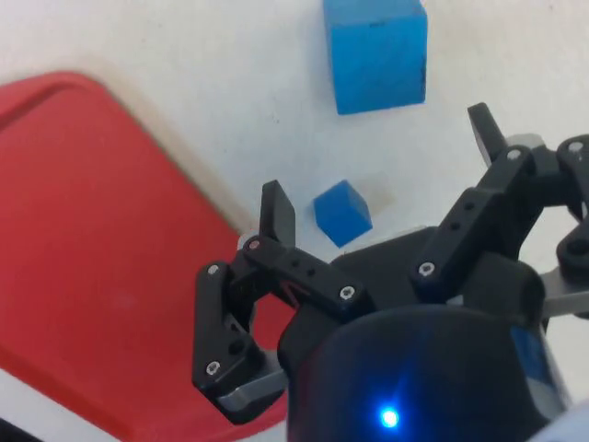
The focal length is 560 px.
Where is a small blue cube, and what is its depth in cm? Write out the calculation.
Pixel: (342, 212)
Edge pixels: (327, 191), (356, 237)
Size in pixels = √((356 − 327)² + (237 − 191)²) = 54 px
True size ≈ 3.8 cm
Depth = focal length × true size ÷ size in pixels = 560 × 3.8 ÷ 54 = 39.4 cm
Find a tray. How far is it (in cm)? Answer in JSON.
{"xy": [82, 240], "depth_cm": 42.4}
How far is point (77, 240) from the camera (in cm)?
42.4
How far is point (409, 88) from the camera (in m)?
0.298
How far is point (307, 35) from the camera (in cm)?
33.0
